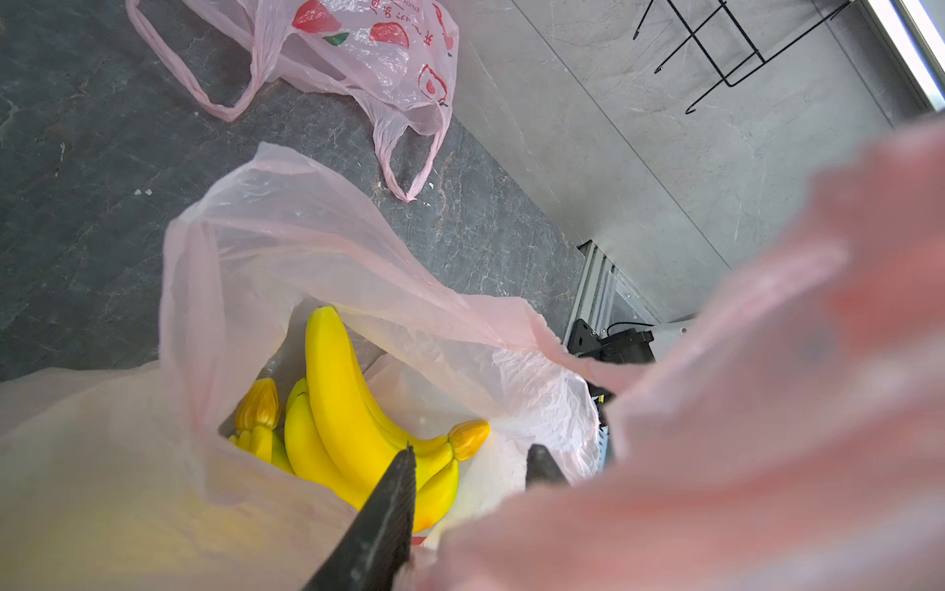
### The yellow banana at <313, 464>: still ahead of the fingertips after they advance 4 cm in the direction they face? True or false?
True.

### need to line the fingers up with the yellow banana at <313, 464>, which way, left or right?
With the gripper as reference, the yellow banana at <313, 464> sits to the left.

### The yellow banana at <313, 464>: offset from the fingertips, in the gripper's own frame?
The fingertips will meet the yellow banana at <313, 464> after a gripper-frame move of 11.3 cm to the left, 12.6 cm down and 9.2 cm forward.

